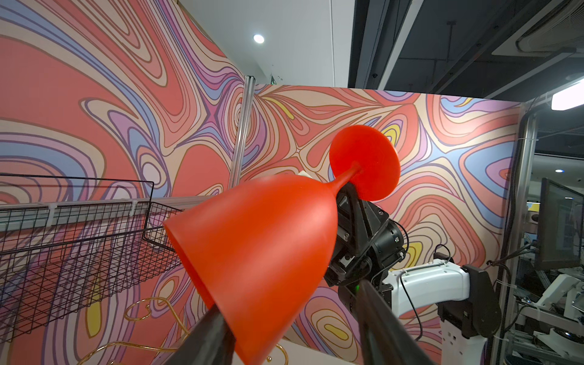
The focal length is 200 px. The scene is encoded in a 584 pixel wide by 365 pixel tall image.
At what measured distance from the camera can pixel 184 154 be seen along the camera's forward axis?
2.084ft

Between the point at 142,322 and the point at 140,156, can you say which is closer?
the point at 140,156

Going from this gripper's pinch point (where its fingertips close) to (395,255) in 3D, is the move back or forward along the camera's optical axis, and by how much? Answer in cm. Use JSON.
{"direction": "forward", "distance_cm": 25.0}

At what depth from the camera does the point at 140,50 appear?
0.471 m

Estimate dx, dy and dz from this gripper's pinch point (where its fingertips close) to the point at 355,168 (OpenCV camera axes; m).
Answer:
(0.062, -0.060, 0.106)

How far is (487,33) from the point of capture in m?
2.266

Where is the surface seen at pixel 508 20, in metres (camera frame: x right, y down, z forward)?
(2.182, -1.509, 2.058)

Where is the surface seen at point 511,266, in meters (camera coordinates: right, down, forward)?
(0.708, 0.264, 0.657)

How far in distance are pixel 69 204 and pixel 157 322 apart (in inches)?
18.33

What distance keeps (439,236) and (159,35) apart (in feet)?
3.390

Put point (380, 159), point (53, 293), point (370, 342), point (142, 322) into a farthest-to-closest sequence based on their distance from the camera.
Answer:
point (142, 322)
point (53, 293)
point (380, 159)
point (370, 342)

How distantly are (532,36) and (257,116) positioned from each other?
2643mm

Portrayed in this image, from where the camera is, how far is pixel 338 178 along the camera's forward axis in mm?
175

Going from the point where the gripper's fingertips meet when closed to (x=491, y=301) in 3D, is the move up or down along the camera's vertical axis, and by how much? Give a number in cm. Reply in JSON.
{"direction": "down", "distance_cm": 16.4}

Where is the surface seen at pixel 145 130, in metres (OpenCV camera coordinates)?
(-0.368, -0.114, 0.508)

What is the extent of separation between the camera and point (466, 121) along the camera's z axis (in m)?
0.725

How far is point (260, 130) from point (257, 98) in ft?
0.453

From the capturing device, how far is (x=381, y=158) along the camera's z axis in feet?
0.623

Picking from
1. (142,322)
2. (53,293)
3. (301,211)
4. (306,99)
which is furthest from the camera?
(306,99)

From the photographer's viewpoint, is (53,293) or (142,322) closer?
(53,293)

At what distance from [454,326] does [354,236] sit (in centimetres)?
37.3

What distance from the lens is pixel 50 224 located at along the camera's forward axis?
319 millimetres

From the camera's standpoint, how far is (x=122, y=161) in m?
0.464

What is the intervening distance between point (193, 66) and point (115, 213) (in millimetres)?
446

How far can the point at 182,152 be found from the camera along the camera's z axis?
62.8 cm

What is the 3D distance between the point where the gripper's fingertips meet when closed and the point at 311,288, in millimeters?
12

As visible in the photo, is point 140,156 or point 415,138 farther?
point 415,138
